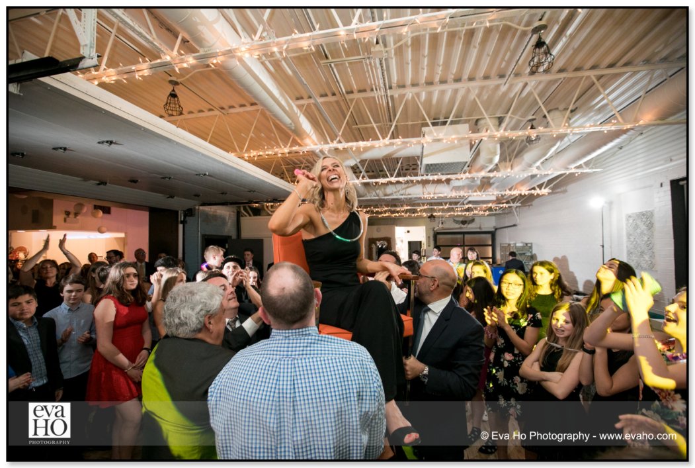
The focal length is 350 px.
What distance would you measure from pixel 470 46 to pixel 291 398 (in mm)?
4736

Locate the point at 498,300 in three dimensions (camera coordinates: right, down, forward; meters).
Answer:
(1.33, 0.59, 3.11)

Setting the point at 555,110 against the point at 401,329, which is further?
the point at 555,110

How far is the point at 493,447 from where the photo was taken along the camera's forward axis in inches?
96.8

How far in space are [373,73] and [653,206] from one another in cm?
581

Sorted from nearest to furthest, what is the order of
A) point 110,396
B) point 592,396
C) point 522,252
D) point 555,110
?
1. point 592,396
2. point 110,396
3. point 555,110
4. point 522,252

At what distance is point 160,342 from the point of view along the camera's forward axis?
1.62 m

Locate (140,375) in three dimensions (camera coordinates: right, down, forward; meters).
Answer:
(-1.60, 1.09, 2.71)

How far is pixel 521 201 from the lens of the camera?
592 inches

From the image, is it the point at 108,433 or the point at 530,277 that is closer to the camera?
the point at 108,433

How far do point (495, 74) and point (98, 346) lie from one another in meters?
5.68

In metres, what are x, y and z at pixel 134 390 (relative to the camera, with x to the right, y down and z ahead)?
(-1.62, 1.19, 2.67)

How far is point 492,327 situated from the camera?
2918mm

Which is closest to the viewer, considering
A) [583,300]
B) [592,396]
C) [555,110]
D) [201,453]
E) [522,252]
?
[201,453]

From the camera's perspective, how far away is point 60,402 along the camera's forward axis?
6.75 feet

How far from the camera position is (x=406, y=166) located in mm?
11617

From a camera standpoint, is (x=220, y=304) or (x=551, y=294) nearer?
(x=220, y=304)

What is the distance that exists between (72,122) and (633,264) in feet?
30.8

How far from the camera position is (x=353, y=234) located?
1871 mm

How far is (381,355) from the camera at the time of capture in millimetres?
1441

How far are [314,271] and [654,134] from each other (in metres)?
7.43

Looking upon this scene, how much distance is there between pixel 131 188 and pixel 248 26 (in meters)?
4.75

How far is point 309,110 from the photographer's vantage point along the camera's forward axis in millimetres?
6555
